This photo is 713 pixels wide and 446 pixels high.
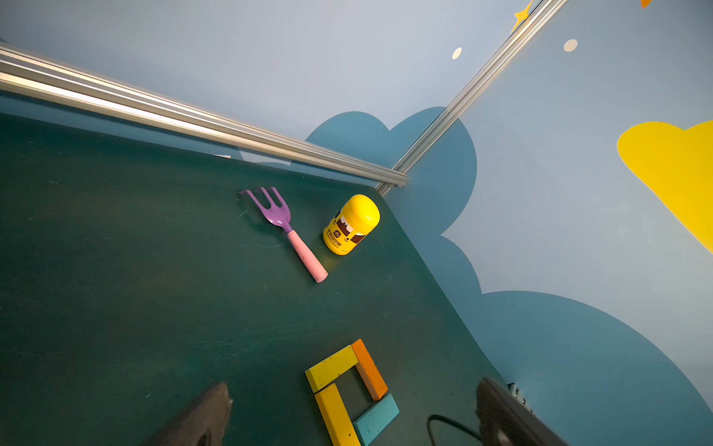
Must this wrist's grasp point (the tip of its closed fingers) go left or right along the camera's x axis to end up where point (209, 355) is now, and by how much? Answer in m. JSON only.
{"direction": "left", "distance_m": 0.160}

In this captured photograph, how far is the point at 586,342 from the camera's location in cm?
58.2

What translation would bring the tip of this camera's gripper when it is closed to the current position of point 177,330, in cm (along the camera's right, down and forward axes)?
(-19.2, 4.4, 17.8)

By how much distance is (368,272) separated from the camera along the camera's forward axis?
1.798 feet

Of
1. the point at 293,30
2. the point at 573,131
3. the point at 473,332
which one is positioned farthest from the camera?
the point at 473,332

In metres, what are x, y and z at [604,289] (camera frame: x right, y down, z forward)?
(0.565, 0.107, 0.559)

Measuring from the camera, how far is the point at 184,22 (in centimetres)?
31.3

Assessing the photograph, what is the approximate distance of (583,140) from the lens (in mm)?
565

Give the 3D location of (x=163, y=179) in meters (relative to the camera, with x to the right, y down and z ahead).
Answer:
(-0.274, -0.080, 0.361)

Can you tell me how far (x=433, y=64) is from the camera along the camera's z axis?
0.56 meters

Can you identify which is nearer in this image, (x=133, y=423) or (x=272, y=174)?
(x=133, y=423)

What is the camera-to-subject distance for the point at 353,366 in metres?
0.39

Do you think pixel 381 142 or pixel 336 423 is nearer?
pixel 336 423

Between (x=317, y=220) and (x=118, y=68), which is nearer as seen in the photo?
(x=118, y=68)

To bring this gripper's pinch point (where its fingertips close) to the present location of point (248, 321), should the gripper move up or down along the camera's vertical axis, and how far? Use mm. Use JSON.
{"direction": "down", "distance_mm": 51}

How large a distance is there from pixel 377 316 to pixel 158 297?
350 millimetres

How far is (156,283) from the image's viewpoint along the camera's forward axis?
285 millimetres

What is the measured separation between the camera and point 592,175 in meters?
0.56

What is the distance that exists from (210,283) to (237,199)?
0.515 feet

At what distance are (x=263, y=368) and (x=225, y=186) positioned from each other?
11.10 inches

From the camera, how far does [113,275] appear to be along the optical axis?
264 mm

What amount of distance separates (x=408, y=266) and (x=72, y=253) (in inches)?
24.15

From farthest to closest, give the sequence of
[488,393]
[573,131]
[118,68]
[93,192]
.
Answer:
[573,131] → [118,68] → [93,192] → [488,393]

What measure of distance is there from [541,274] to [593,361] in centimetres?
20.6

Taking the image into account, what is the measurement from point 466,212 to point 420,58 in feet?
1.28

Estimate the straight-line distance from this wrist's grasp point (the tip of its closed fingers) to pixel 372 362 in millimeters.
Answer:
339

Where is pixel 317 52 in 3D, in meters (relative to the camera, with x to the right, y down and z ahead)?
(-0.059, -0.291, 0.418)
